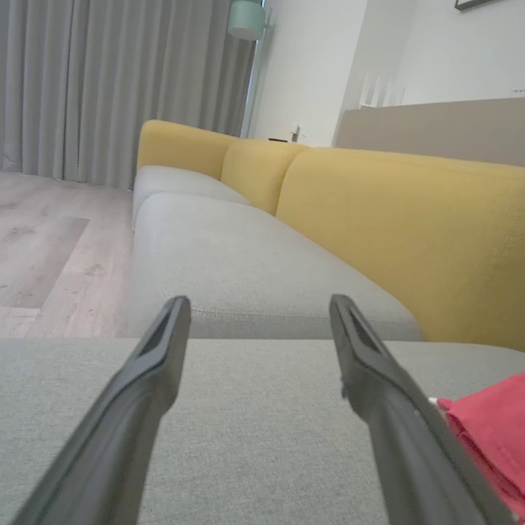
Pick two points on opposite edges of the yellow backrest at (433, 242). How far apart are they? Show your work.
Actual size ~ 41.3 cm
Edges: (421, 328), (446, 159)
Apparent size = sqrt((446 - 421)**2 + (328 - 159)**2) = 171 px
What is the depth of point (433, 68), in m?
1.610
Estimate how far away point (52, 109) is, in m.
2.977
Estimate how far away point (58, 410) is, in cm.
25.4
